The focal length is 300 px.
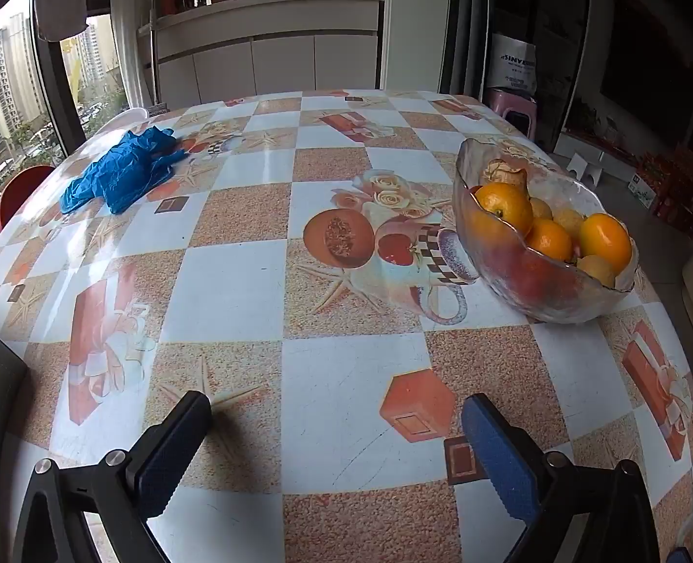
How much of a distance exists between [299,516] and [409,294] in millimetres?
112

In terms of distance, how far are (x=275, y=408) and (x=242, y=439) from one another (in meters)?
0.019

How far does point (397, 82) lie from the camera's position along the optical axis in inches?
45.02

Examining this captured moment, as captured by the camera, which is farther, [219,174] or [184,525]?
[219,174]

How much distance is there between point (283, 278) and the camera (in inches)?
5.99

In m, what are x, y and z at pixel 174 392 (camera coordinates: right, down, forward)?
(-0.074, 0.047, 0.108)

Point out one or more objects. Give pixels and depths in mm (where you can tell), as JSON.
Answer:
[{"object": "fruits", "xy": [551, 224], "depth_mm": 135}, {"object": "checkered table", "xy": [230, 287], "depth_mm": 147}, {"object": "glass bowl", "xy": [488, 248]}]

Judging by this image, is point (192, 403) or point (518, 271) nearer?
point (192, 403)

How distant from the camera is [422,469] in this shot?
9.3 centimetres

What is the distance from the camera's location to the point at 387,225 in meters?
0.184

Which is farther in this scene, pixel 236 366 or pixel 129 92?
pixel 129 92

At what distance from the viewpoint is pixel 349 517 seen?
3.18 inches

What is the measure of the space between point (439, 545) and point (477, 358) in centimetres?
8.3

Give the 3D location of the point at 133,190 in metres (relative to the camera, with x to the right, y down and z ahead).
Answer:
(-0.184, -0.085, 0.206)

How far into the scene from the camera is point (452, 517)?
80 mm

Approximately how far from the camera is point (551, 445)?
0.313ft

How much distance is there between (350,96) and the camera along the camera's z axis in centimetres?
39.1

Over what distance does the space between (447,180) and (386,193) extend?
0.204 feet
